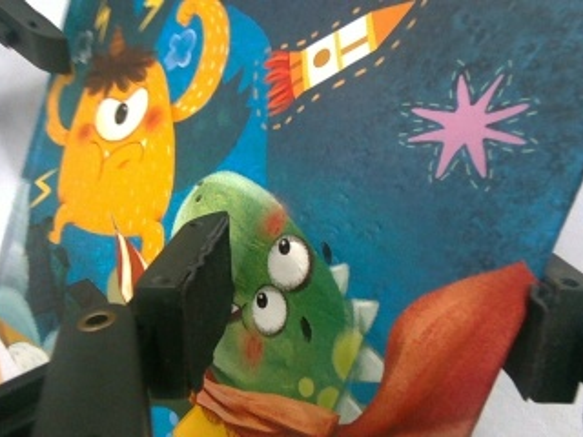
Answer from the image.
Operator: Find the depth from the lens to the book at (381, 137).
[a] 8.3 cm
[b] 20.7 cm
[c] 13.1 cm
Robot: a
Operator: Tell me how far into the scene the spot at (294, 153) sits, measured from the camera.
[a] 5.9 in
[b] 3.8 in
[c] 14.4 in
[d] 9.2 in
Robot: b
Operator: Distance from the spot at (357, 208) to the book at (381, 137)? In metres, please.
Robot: 0.016 m
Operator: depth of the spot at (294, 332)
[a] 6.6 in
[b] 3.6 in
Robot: b
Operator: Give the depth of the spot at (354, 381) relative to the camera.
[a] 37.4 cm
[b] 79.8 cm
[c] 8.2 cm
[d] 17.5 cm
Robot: c
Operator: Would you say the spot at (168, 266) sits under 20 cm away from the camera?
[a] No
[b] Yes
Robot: b
